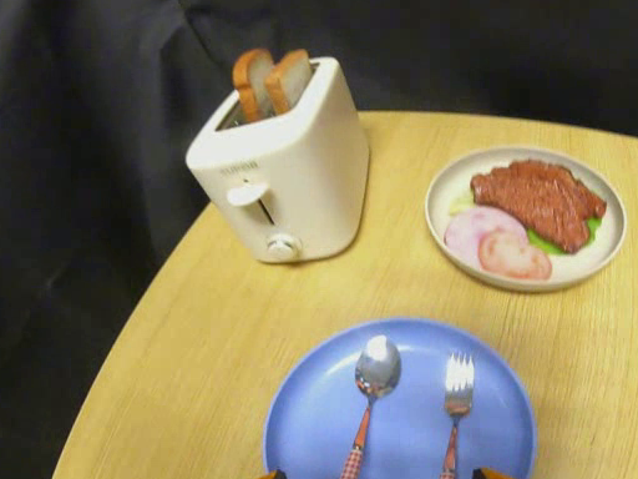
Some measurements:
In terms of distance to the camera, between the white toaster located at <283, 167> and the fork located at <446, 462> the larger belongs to the white toaster.
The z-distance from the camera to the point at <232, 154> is 32.8 centimeters.
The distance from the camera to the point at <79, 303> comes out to 73.0 centimeters.
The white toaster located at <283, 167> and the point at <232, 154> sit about 4.5 centimeters from each other.
